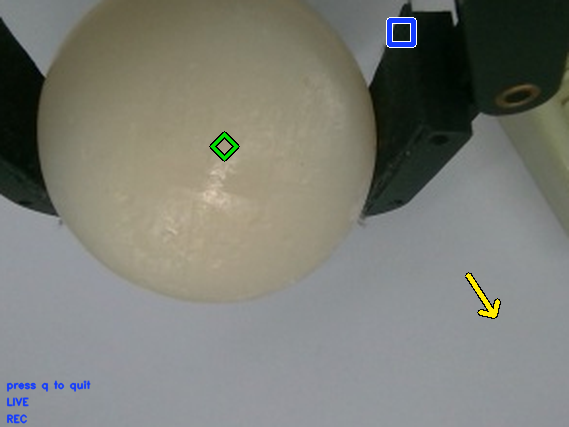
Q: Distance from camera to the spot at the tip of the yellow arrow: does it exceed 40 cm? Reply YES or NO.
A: NO
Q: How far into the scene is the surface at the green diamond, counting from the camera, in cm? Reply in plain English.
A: The surface at the green diamond has a depth from the camera of 6.8 cm.
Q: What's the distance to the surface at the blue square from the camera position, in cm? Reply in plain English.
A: The surface at the blue square is at a depth of 7.4 cm.
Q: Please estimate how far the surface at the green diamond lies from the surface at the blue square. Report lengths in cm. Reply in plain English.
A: The surface at the green diamond and the surface at the blue square sit about 3.7 cm from each other.
